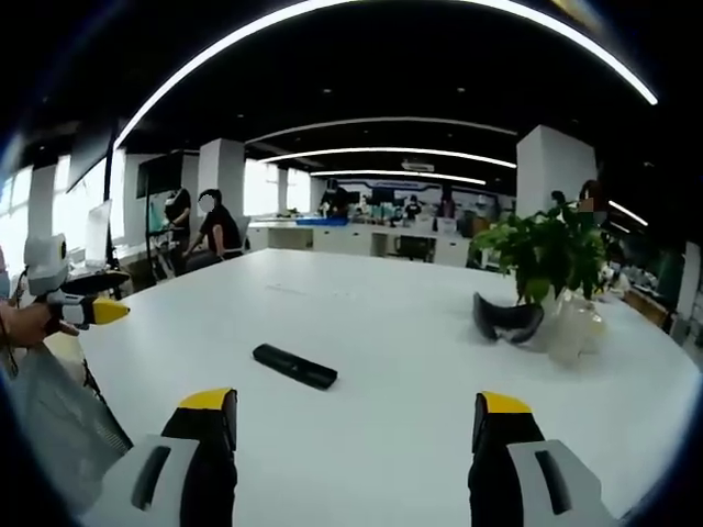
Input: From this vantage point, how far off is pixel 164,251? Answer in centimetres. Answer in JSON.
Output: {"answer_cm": 162.1}
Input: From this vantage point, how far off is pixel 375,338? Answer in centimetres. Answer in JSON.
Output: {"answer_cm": 44.2}
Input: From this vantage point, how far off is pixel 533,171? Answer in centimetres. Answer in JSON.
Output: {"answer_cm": 207.9}
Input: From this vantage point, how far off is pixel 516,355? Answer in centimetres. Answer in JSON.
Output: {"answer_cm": 36.2}
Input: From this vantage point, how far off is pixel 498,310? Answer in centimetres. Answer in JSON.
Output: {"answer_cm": 44.6}
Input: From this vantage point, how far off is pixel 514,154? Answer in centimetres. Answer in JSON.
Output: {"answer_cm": 317.2}
